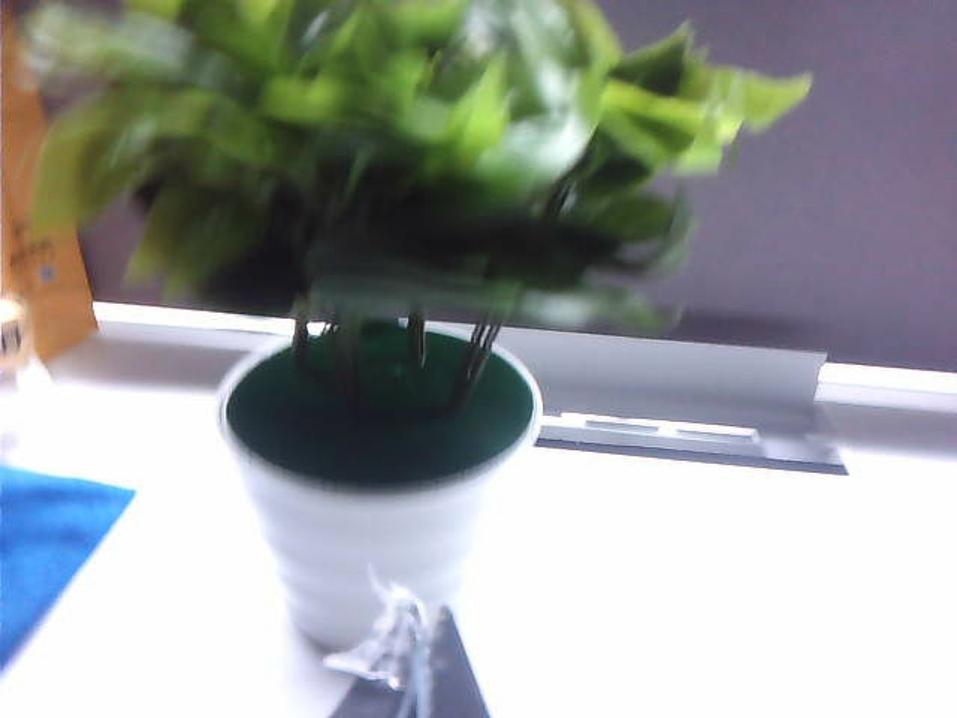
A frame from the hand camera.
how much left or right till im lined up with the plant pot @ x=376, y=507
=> 0.040 meters left, approximately.
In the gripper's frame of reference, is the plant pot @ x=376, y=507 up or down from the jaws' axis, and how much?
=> Go 0.109 meters down.
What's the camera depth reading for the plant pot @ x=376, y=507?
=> It's 0.280 meters away.
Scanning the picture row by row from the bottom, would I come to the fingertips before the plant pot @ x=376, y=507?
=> Yes.
